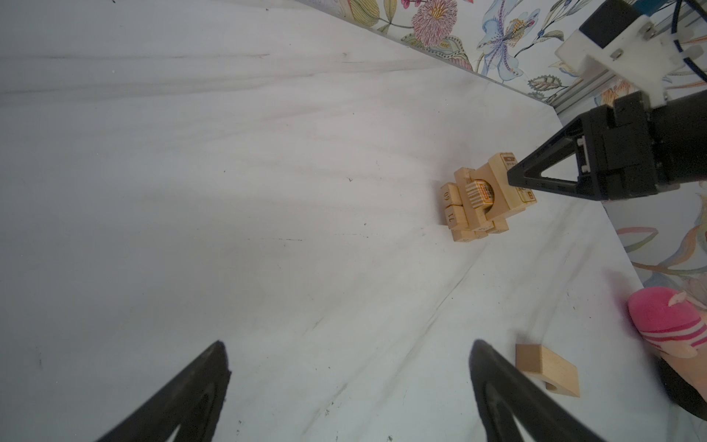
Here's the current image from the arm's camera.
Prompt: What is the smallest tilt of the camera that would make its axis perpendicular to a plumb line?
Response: 57 degrees

